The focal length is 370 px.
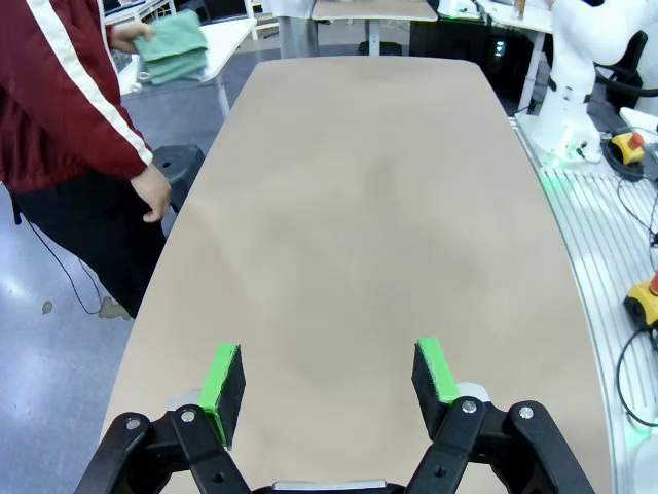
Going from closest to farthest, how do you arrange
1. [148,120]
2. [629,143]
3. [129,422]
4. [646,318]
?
[129,422]
[646,318]
[629,143]
[148,120]

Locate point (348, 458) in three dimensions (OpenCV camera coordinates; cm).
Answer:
(2.1, 20.7, 33.9)

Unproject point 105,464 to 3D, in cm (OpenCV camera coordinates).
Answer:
(-5.5, 5.3, 7.1)

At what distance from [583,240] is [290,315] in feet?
2.043

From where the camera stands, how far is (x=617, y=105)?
7.987 feet

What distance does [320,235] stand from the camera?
52.2cm

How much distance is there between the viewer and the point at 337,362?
1.331 ft

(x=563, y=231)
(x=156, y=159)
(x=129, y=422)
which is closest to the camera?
(x=129, y=422)

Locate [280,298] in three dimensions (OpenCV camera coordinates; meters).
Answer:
(-0.059, 0.056, 0.463)

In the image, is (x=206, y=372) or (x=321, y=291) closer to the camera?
(x=206, y=372)

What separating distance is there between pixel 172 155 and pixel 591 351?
1.597 metres

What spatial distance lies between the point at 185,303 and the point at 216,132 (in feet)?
6.932

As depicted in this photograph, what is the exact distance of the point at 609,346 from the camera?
1.666 feet

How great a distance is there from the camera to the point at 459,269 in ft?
1.543

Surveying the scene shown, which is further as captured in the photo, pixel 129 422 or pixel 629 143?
pixel 629 143

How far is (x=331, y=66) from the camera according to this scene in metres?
0.871

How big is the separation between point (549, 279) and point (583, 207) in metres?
0.409

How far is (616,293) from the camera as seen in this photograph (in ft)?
1.865

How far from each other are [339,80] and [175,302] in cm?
63.0

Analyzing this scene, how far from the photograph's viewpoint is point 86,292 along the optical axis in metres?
1.579

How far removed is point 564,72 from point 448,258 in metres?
0.594

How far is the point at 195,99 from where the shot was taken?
8.740 ft
